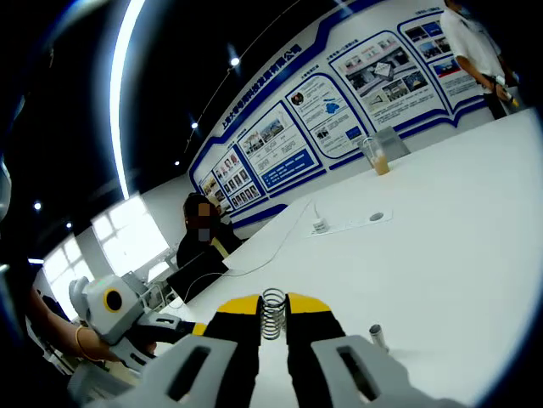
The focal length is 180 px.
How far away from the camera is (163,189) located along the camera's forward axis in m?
4.211

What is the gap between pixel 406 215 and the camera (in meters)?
0.324

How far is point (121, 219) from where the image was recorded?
328.4cm

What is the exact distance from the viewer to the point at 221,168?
11.704 ft

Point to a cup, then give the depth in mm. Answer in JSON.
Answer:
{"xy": [379, 160], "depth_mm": 653}

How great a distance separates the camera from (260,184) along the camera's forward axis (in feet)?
10.292

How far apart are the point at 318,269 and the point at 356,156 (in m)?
1.979

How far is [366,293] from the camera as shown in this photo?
0.220 metres

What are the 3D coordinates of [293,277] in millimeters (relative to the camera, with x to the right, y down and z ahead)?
(42, 152, 383)

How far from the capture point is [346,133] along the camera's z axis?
73.30 inches

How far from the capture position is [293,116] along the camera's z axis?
2123mm

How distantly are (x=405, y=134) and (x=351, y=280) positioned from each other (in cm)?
199.0

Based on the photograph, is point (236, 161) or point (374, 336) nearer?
point (374, 336)

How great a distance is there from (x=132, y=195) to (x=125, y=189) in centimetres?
85.8

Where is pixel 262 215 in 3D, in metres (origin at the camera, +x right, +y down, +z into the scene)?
(-0.239, 0.103, 3.511)

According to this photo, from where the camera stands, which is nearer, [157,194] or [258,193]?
[258,193]

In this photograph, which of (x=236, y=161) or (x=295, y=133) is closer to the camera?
(x=295, y=133)

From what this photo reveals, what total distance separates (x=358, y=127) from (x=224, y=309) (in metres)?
2.171
